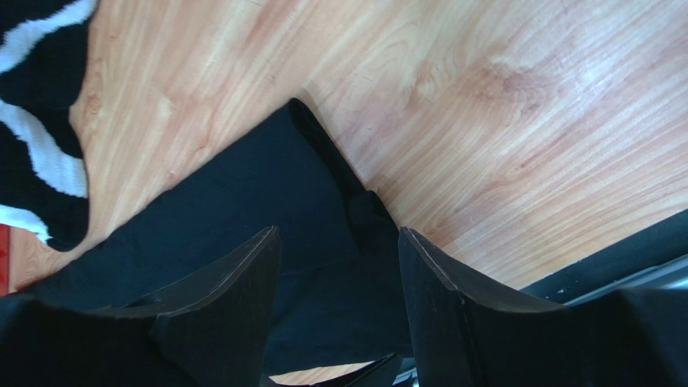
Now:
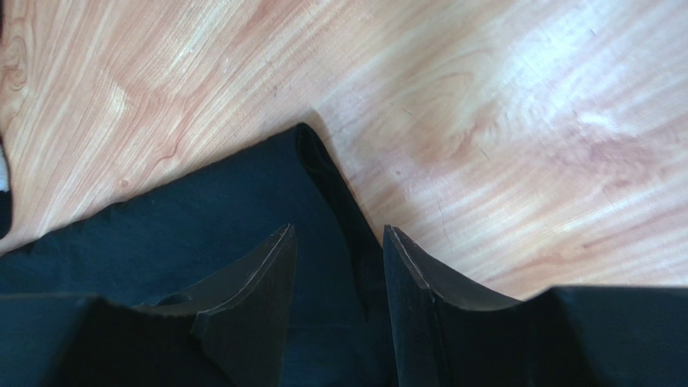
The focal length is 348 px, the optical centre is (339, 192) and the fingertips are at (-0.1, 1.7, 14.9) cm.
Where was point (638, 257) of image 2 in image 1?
[564, 167]
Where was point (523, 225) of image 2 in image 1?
[471, 156]
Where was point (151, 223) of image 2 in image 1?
[192, 205]
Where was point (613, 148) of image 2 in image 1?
[519, 80]
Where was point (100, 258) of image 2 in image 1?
[155, 244]
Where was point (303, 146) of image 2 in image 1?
[296, 116]
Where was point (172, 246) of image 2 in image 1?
[209, 223]
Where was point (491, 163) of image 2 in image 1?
[435, 107]
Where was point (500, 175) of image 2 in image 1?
[444, 116]
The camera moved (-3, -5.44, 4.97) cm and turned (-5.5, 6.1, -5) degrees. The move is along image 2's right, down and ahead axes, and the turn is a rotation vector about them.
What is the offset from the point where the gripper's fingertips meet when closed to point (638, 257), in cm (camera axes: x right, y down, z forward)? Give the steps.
Same point in image 1: (564, 167)
Lens distortion: small
With the camera's turn undone = (564, 167) rotated by (5.5, -6.1, 5) degrees = (519, 153)
Parallax in x = 519 - 638 = -119 px
Pixels from centre = 519 - 339 = 180 px
Depth = (focal length * move right - pixels from centre * move ahead) / parallax = (348 * (-3) - 180 * 4.97) / (-119) = (-1044 - 894.6) / (-119) = -1938.6 / (-119) = 16.3 cm
Right of the camera ~ 14.2 cm
Down from the camera ~ 3.1 cm
Offset = (right, down, depth) - fingertips = (14.2, 3.1, 16.3) - (-0.1, 1.7, 14.9) = (14.3, 1.4, 1.4) cm
Between the fingers? no
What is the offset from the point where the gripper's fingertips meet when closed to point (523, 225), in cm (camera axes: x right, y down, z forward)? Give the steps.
Same point in image 1: (471, 156)
Lens distortion: small
With the camera's turn undone = (471, 156) rotated by (5.5, -6.1, 5) degrees = (436, 134)
Parallax in y = 134 - 225 = -91 px
Pixels from centre = 134 - 192 = -58 px
Depth = (focal length * move down - pixels from centre * move ahead) / parallax = (348 * (-5.44) - (-58) * 4.97) / (-91) = (-1893.12 - (-288.26)) / (-91) = -1604.86 / (-91) = 17.6 cm
Right of the camera = (x - centre x) * depth / focal length = (523 - 339) * 17.6 / 348 = 9.3 cm
Down from the camera = (y - centre y) * depth / focal length = (225 - 192) * 17.6 / 348 = 1.7 cm
Offset = (right, down, depth) - fingertips = (9.3, 1.7, 17.6) - (-0.1, 1.7, 14.9) = (9.4, 0.0, 2.7) cm
Between the fingers? no
